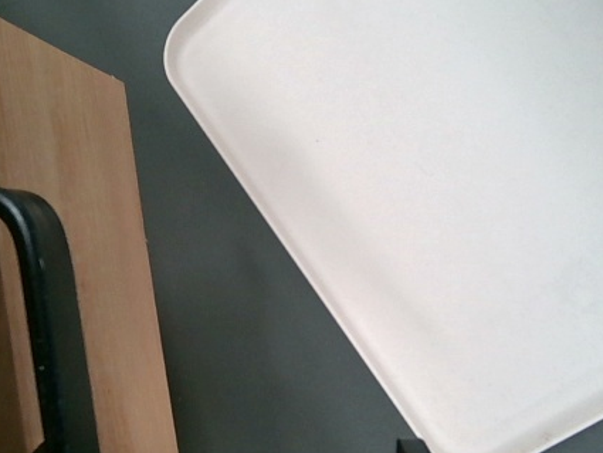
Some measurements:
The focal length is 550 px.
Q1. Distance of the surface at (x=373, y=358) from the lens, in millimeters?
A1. 373

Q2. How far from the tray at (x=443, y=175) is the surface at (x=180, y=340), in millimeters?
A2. 228

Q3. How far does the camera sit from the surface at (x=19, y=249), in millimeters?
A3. 122

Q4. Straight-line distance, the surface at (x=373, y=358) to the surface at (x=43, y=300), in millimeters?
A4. 286

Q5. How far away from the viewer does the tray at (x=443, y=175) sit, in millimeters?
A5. 365

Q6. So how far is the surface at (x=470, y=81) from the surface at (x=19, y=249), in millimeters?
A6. 311

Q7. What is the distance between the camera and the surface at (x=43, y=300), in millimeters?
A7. 118

